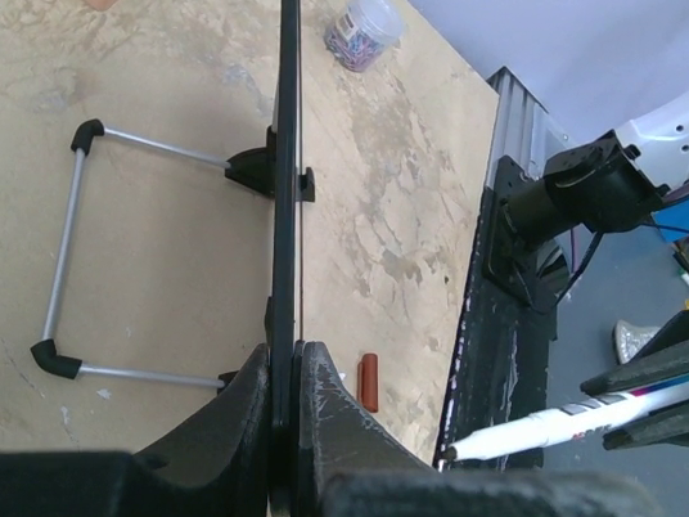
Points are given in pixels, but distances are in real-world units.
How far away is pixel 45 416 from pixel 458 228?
1.361ft

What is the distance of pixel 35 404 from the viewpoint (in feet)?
0.86

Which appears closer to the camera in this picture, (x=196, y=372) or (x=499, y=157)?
(x=196, y=372)

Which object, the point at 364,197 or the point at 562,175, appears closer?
the point at 364,197

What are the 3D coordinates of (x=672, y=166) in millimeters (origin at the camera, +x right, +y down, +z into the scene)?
(283, -79, 484)

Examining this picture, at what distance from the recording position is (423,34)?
2.296ft

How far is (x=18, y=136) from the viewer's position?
31.2 centimetres

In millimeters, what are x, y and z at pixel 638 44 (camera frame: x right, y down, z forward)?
(384, -280, 733)

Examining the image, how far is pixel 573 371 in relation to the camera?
1.906 feet

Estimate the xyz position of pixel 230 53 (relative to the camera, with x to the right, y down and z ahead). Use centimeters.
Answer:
(-9.5, -17.0, 45.7)

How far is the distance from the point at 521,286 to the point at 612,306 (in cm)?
20.8

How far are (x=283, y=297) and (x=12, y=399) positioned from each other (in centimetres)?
19.6

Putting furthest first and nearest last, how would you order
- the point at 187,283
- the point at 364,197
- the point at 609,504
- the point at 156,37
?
the point at 364,197 > the point at 156,37 > the point at 187,283 > the point at 609,504

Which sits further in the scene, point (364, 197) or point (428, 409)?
point (364, 197)

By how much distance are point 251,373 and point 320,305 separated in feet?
0.96

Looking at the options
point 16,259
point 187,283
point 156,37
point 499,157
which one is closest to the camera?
point 16,259

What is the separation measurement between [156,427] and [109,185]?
5.89 inches

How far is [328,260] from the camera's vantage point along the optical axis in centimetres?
43.0

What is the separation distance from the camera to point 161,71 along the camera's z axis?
401mm

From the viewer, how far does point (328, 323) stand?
15.86 inches

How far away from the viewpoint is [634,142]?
48.7cm

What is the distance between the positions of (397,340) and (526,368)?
15.6cm

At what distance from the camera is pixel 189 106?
40.5 cm
